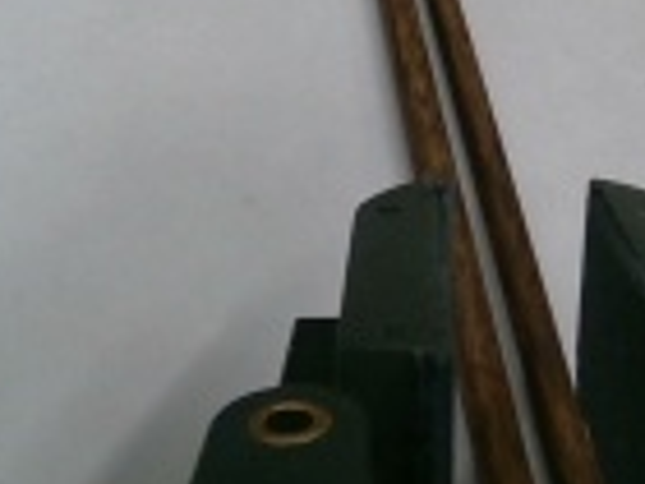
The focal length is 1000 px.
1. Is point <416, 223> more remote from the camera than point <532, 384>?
No.
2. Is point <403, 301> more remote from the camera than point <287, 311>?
No.
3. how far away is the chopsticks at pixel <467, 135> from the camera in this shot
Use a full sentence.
Measured from the camera, the chopsticks at pixel <467, 135> is 16.0 cm away.
